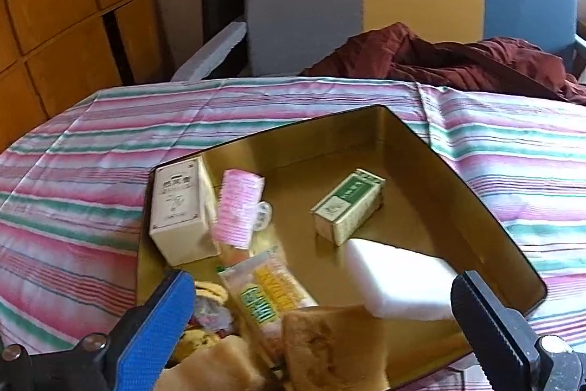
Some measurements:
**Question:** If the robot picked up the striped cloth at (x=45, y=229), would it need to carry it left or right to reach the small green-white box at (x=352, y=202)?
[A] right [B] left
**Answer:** [A] right

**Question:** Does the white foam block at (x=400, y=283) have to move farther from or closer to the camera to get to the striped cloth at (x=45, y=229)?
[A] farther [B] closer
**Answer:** [A] farther

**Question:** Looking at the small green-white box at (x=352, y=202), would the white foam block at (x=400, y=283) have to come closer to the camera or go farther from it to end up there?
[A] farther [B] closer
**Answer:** [A] farther

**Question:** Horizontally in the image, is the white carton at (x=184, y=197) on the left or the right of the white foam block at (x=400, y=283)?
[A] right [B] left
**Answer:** [B] left

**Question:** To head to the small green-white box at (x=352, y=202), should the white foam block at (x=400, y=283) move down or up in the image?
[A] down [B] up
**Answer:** [B] up

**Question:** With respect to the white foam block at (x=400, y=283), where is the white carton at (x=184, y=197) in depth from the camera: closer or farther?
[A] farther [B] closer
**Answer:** [A] farther

